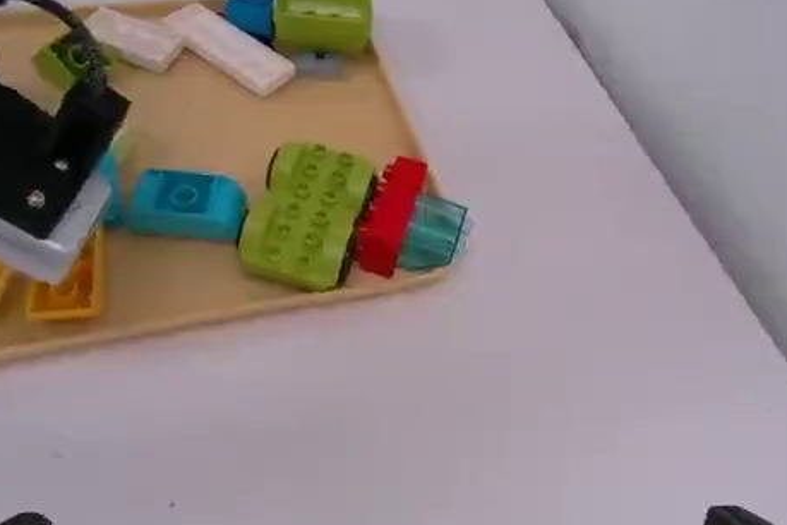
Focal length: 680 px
<question>Teleop here, how wide is the teal brick at (x=186, y=205) so I can set the jaws, in centimetres? Roughly is fine.</question>
<answer>4</answer>
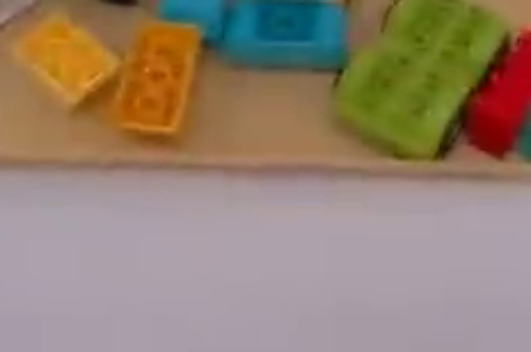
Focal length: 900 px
<question>Teleop here, how wide is the small yellow-orange brick at (x=67, y=58) so I can set the jaws, in centimetres? Roughly is fine.</question>
<answer>4</answer>
